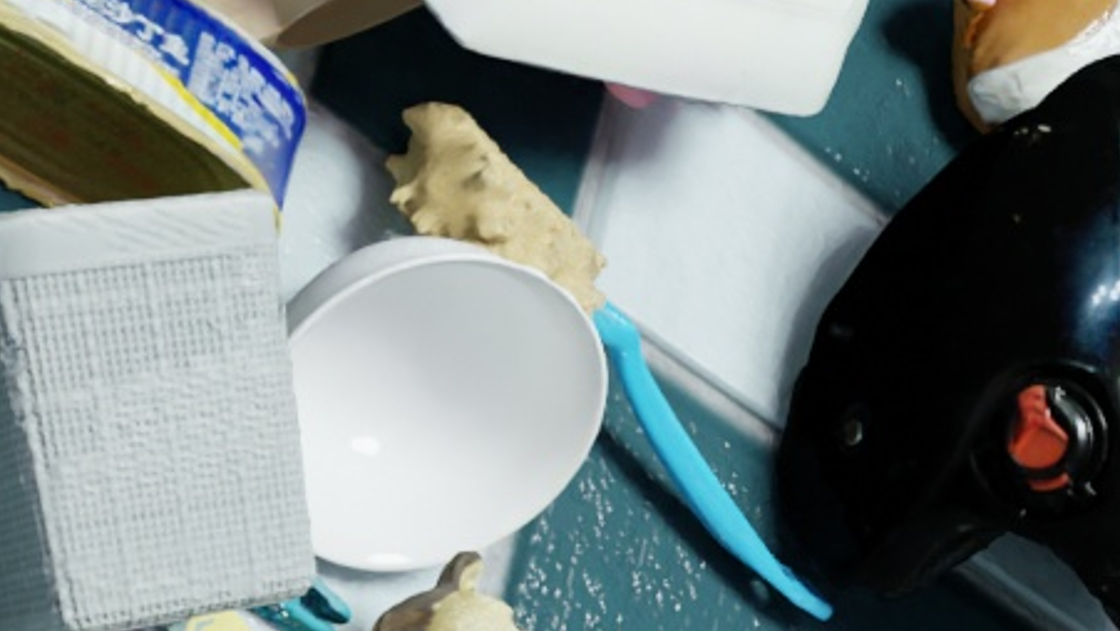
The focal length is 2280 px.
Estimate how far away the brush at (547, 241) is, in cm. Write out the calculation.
Edge pixels: (391, 159), (832, 614)
Physical size parallel to the image plane ≈ 22.6 cm
Size in pixels = √((832 - 391)² + (614 - 159)²) = 634 px
Distance from the camera = focal length · physical size / size in pixels = 2280 · 22.6 / 634 = 81.3 cm
